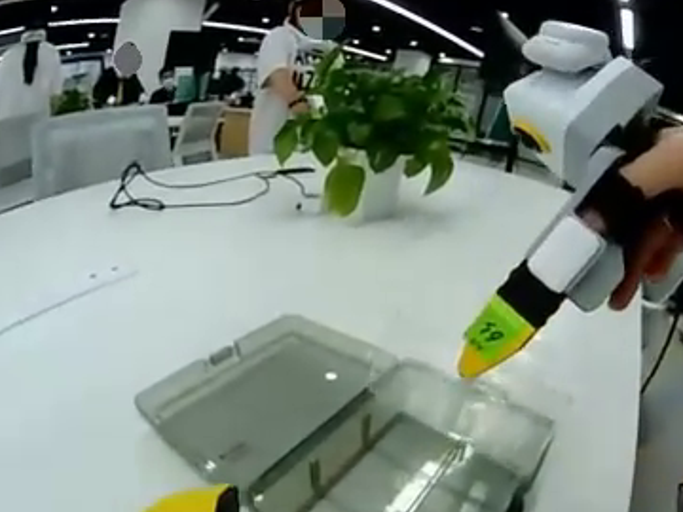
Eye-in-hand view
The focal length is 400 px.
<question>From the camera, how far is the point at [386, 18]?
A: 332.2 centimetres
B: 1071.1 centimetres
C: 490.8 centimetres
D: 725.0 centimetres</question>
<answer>C: 490.8 centimetres</answer>
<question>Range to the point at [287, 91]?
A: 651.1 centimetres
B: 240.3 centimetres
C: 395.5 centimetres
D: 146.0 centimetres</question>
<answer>D: 146.0 centimetres</answer>
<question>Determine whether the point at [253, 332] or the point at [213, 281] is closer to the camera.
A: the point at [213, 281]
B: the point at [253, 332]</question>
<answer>B: the point at [253, 332]</answer>
